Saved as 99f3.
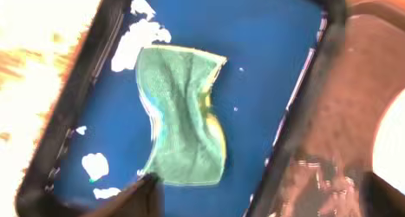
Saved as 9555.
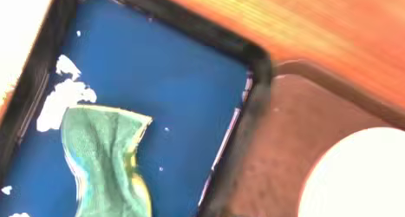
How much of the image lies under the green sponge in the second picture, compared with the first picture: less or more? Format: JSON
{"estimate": "less"}
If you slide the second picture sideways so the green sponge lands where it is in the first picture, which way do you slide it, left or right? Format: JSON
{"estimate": "right"}
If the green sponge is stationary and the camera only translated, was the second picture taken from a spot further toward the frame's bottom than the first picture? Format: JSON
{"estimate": "no"}
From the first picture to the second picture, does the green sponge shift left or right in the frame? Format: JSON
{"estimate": "left"}
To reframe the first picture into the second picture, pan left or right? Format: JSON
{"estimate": "right"}
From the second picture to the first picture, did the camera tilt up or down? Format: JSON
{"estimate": "down"}
